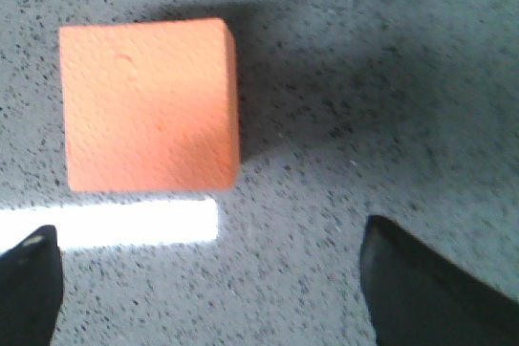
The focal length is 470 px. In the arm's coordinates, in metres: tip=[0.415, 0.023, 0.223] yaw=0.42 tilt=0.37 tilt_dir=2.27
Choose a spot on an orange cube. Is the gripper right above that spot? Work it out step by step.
Orange cube: pixel (150, 86)
Where the gripper would land: (244, 191)
Gap right in the picture ≈ -0.029 m
Gap up in the picture ≈ 0.047 m
Picture right, in the arm's axes = (cos(yaw), sin(yaw)) = (cos(0.42), sin(0.42)) = (0.913, 0.408)
Picture up, in the arm's axes = (-sin(yaw), cos(yaw)) = (-0.408, 0.913)
Move = gap right · picture right + gap up · picture up = -0.029 · (0.913, 0.408) + 0.047 · (-0.408, 0.913) = (-0.046, 0.031) m
New position = tip + move = (0.415, 0.023) + (-0.046, 0.031) = (0.369, 0.054) m
Length of the move = √((-0.046)² + 0.031²) = 0.055 m
Lined up (within 0.02 m)? 0.055 ≥ 0.02, so no
